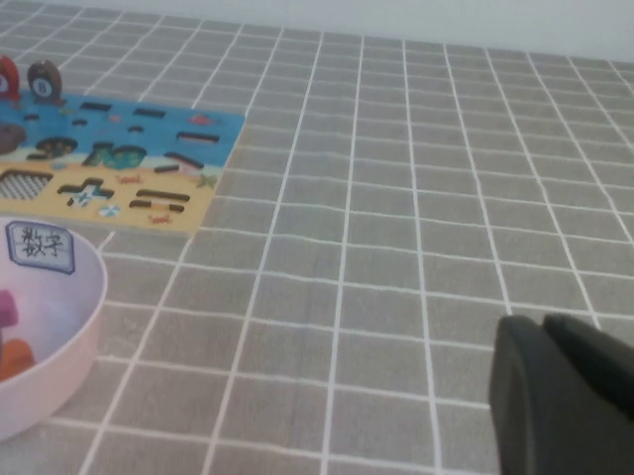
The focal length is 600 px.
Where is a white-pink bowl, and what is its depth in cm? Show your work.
Location: (57, 291)
Edges: (53, 227), (53, 412)
Apparent span = 412 - 227 = 185 px
True span ≈ 8.5 cm
Distance = focal length * true span / apparent span = 600 * 8.5 / 185 = 27.6 cm
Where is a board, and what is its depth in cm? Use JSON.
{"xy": [93, 158], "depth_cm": 40.8}
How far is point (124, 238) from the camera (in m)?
0.34
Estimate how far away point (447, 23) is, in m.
0.65
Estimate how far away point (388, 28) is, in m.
0.65
